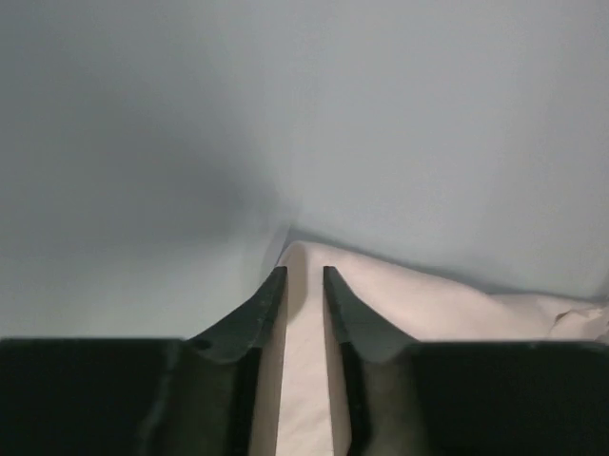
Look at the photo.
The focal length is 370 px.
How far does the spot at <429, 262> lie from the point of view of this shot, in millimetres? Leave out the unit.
239

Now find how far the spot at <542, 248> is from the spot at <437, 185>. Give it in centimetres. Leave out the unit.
18.0

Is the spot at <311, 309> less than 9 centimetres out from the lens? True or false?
False.

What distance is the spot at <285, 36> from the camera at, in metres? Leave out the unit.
0.129

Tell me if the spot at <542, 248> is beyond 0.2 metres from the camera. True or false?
True.

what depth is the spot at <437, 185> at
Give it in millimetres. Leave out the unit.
210

